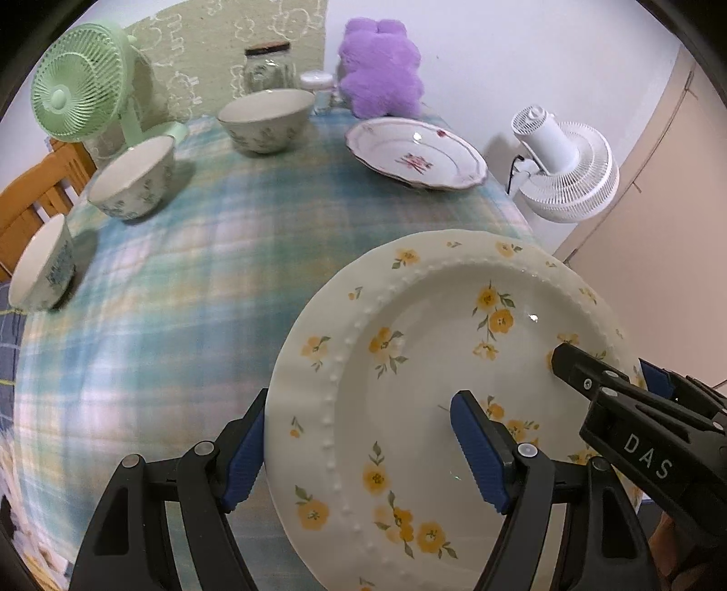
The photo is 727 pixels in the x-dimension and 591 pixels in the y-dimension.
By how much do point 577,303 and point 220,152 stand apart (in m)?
0.44

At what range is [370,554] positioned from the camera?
0.07 meters

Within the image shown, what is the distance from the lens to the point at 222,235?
0.784ft

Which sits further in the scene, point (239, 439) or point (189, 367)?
point (189, 367)

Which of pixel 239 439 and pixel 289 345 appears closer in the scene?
pixel 239 439

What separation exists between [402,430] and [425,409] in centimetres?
1.5

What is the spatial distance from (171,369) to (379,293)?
176 mm

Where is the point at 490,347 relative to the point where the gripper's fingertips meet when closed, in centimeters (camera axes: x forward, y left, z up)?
(0.8, -6.6, 1.9)

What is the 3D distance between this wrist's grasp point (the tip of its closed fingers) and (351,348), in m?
0.03

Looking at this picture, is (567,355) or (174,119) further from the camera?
(174,119)

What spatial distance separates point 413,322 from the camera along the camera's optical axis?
0.13 metres

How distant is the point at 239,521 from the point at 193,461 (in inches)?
4.89

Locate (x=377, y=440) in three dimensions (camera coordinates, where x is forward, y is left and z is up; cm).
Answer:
(10.9, -0.5, -5.2)

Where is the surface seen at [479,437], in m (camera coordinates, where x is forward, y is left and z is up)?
(0.084, -0.039, -0.041)

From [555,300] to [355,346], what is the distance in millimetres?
116

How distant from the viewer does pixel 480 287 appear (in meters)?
0.14

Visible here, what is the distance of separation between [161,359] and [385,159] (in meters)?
0.33

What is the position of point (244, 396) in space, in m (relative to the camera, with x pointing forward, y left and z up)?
(0.177, 0.086, -0.055)

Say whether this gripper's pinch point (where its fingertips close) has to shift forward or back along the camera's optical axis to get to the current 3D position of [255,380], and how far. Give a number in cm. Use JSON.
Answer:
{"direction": "forward", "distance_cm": 5.3}

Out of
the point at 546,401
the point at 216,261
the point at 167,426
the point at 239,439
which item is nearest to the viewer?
the point at 239,439

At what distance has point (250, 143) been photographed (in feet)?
0.87

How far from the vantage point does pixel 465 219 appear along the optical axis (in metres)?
0.28

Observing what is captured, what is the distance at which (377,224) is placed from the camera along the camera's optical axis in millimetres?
261

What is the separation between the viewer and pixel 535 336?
0.14 metres

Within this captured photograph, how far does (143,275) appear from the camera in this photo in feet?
0.69

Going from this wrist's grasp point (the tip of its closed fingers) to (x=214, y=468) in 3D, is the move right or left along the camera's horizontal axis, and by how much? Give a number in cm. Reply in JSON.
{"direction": "left", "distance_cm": 4.5}

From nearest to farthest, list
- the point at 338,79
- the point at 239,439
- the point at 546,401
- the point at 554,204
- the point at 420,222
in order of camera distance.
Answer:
the point at 239,439 → the point at 546,401 → the point at 420,222 → the point at 338,79 → the point at 554,204
